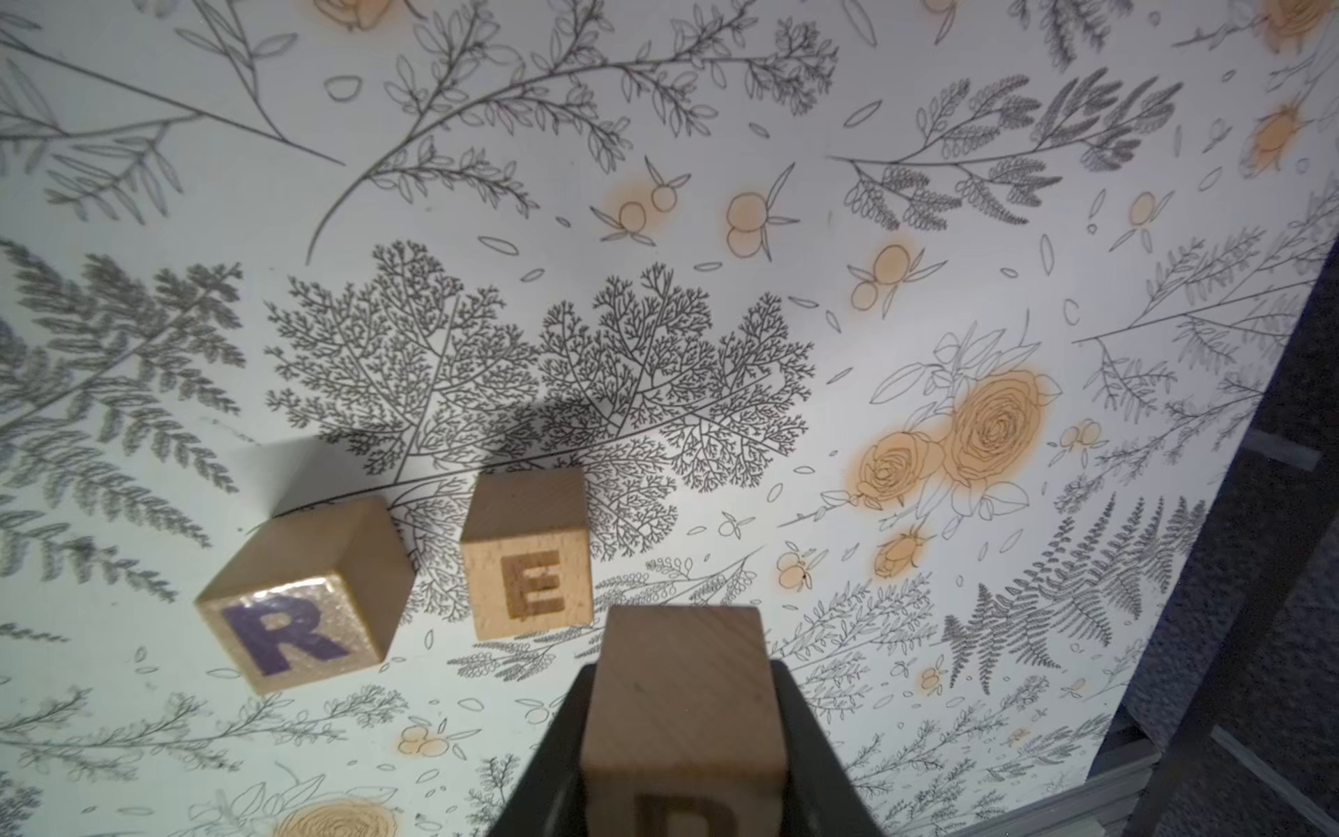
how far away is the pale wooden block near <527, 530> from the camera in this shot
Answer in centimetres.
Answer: 11.2
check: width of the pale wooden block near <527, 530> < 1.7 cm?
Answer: no
